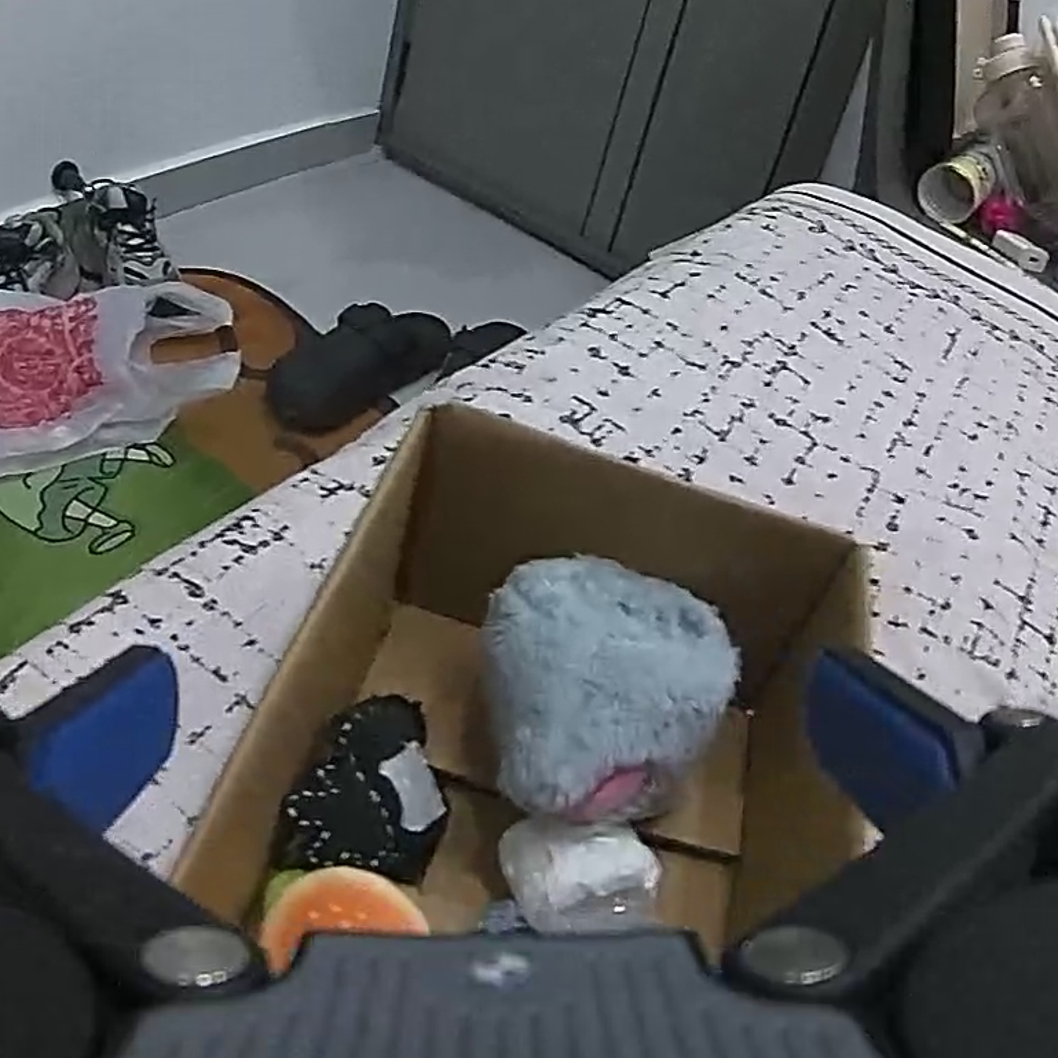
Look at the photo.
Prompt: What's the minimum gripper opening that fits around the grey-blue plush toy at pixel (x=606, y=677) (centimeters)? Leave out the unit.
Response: 7.4

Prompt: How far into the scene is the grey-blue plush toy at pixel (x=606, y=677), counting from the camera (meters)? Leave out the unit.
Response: 0.285

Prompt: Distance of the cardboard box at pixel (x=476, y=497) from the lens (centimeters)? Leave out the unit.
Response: 35.0

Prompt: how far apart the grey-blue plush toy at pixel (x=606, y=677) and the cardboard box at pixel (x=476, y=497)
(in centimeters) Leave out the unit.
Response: 8.9

